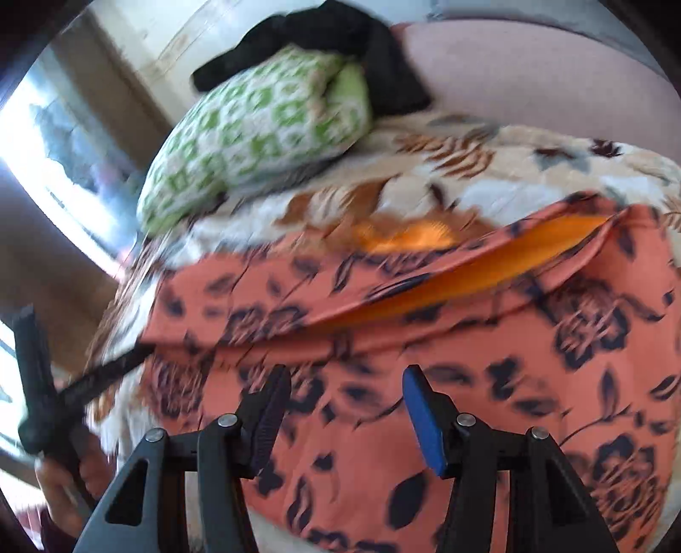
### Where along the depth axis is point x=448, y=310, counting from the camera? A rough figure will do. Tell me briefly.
Point x=448, y=310 has a depth from the camera of 6 inches.

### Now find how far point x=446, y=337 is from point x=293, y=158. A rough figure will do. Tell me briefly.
The Euclidean distance from point x=293, y=158 to point x=446, y=337 measures 12 inches.

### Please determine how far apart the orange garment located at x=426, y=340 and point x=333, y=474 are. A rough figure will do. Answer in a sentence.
Taking depth into account, the orange garment located at x=426, y=340 and point x=333, y=474 are 4 inches apart.

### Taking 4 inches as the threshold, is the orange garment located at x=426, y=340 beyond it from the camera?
yes

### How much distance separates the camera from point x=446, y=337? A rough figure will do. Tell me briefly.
The image puts point x=446, y=337 at a depth of 6 inches.

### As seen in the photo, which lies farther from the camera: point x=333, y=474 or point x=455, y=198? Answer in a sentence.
Of point x=333, y=474 and point x=455, y=198, the camera is farther from point x=455, y=198.

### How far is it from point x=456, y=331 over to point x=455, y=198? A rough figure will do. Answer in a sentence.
Measured point to point, point x=456, y=331 and point x=455, y=198 are 6 inches apart.

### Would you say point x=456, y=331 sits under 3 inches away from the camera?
no

